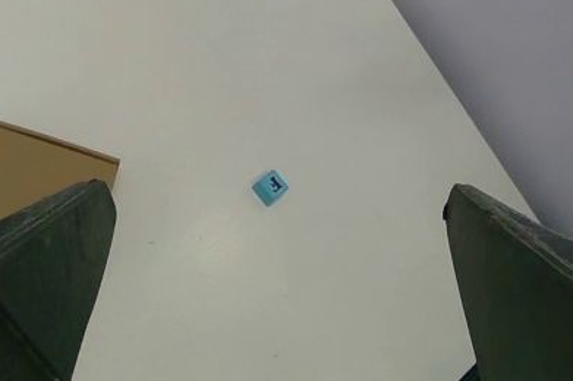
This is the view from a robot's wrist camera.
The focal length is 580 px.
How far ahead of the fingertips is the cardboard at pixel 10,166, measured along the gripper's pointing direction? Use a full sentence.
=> The axial distance from the jaws to the cardboard is 8.2 inches.
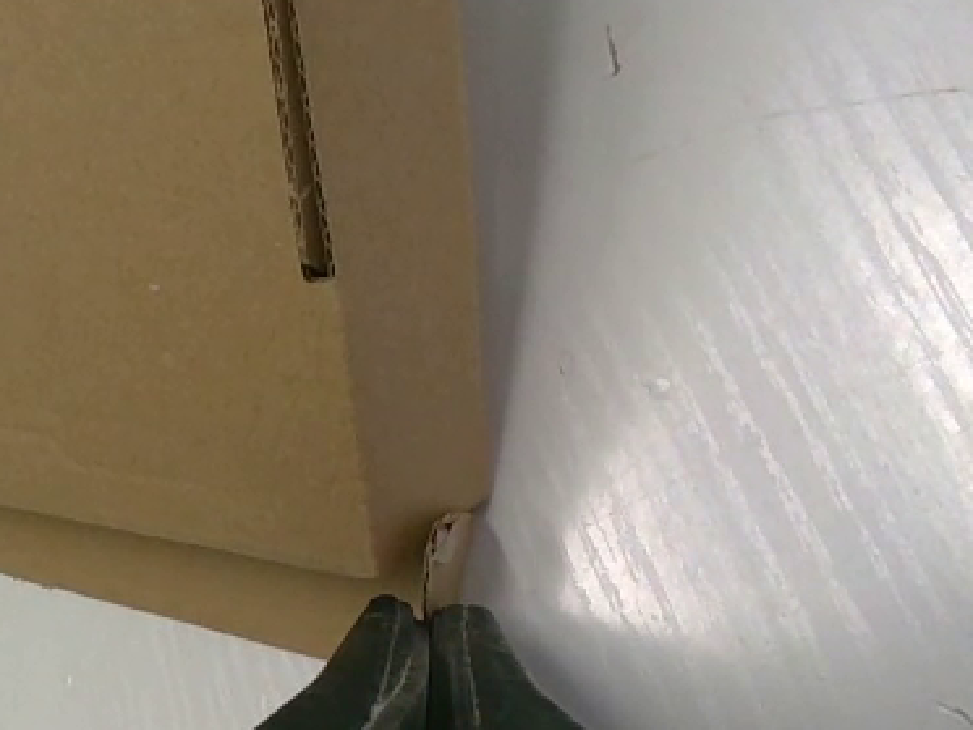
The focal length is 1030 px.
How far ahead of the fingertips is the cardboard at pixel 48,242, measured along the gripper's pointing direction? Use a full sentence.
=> The axial distance from the jaws to the cardboard is 1.8 inches.
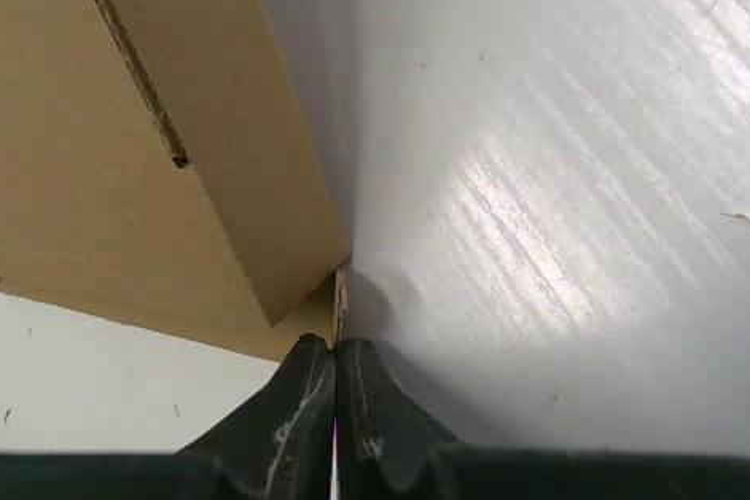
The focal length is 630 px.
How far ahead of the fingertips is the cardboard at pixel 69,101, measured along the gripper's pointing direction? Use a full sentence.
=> The axial distance from the jaws to the cardboard at pixel 69,101 is 1.2 inches.
